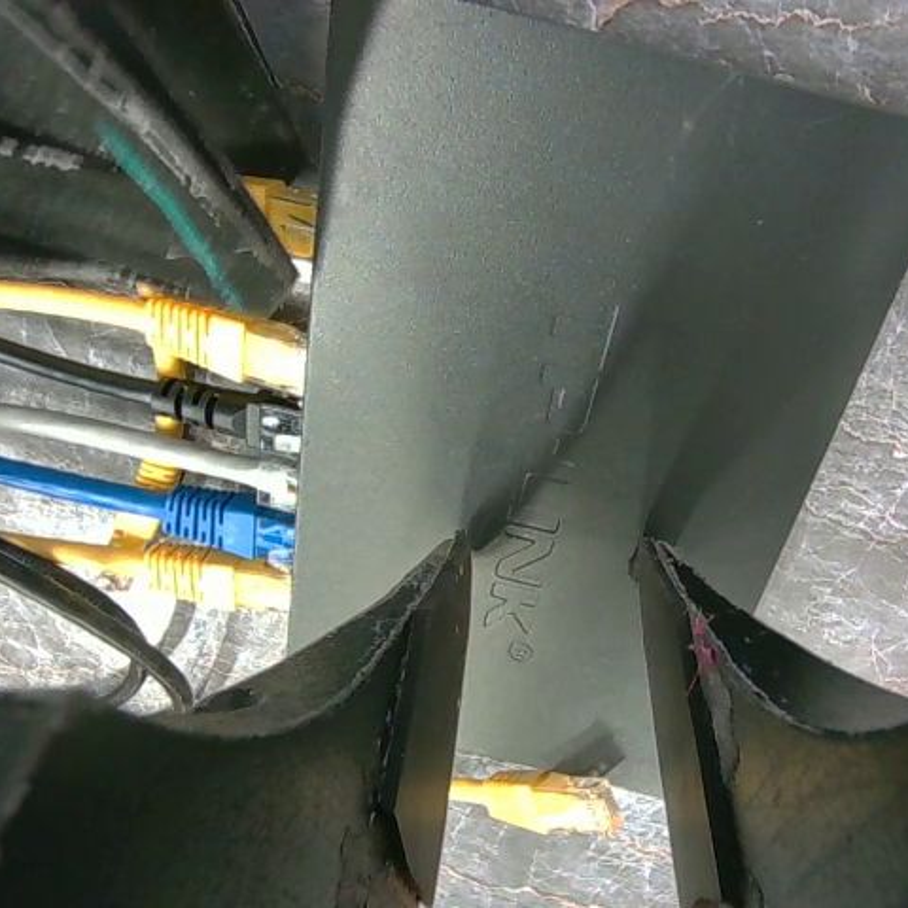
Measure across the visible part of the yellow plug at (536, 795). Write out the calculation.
Physical size ≈ 1.5 cm
Endpoints: (536, 770), (536, 831)
Size in the image = 831 - 770 = 61 px
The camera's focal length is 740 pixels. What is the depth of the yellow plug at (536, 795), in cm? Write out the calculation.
Depth = focal length × physical size / size in the image = 740 × 1.5 / 61 = 18.2 cm
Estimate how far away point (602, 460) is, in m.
0.144
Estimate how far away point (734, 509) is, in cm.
14.6
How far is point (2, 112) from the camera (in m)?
0.091
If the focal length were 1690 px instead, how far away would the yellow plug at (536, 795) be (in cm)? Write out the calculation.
Depth = focal length × physical size / size in the image = 1690 × 1.5 / 61 = 41.6 cm
